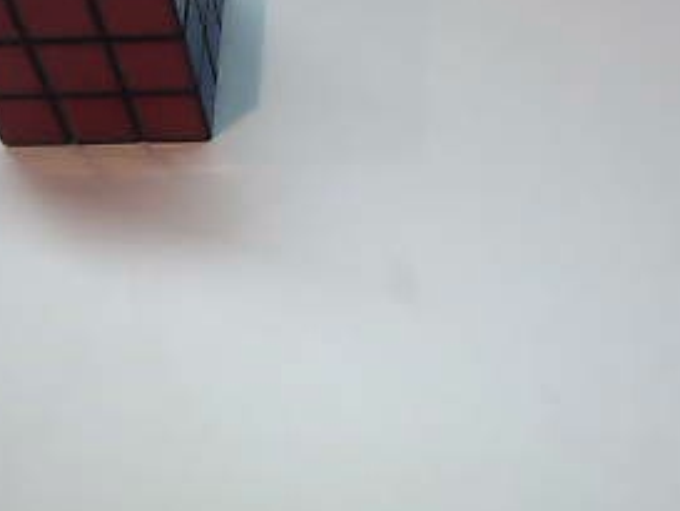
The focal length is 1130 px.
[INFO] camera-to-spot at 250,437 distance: 254 millimeters
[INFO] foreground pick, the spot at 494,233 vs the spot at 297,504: the spot at 297,504
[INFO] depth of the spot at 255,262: 281 millimeters
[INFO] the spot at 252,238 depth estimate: 285 millimeters
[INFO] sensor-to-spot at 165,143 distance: 305 millimeters
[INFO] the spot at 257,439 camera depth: 254 millimeters
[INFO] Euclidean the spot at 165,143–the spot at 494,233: 91 millimeters
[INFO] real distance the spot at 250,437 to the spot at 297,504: 20 millimeters
